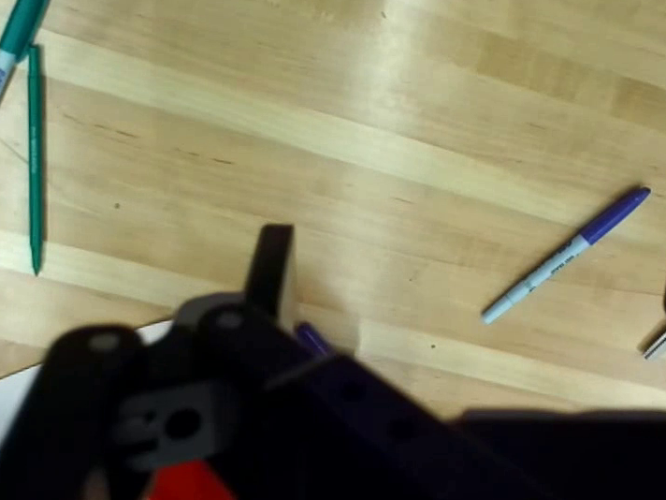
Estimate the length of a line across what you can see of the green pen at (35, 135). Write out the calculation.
Physical size ≈ 14.4 cm
Opposite edges: (34, 45), (37, 274)
Size in the image = √((37 − 34)² + (274 − 45)²) = 229 px
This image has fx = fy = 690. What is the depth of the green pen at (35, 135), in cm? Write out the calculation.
Depth = focal length × physical size ÷ size in the image = 690 × 14.4 ÷ 229 = 43.4 cm
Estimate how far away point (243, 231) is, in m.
0.449
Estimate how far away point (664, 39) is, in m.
0.430
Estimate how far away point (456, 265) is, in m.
0.471
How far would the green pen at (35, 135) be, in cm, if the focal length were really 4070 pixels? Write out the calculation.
Depth = focal length × physical size ÷ size in the image = 4070 × 14.4 ÷ 229 = 255.9 cm
